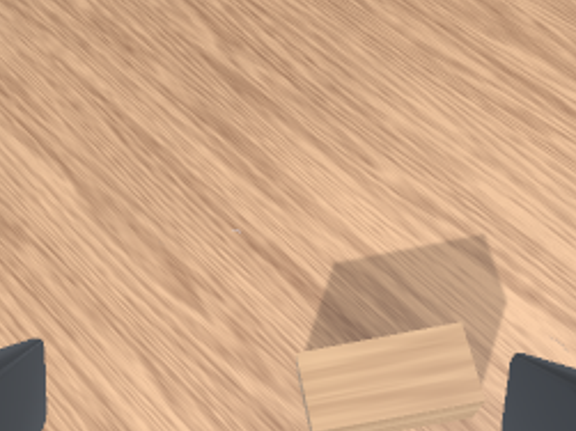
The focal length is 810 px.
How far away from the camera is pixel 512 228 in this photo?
1.151 feet

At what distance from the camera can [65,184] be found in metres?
0.37

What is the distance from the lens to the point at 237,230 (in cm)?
35.4

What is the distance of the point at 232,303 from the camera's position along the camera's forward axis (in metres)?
0.34

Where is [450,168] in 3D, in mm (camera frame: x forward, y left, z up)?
(365, -69, 19)

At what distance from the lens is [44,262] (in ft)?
1.15

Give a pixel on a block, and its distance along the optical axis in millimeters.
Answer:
(388, 384), 295 millimeters

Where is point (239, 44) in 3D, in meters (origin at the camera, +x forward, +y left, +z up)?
(0.400, 0.024, 0.081)

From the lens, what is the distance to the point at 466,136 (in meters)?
0.37

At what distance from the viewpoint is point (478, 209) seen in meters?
0.35

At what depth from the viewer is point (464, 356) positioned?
29.9 cm
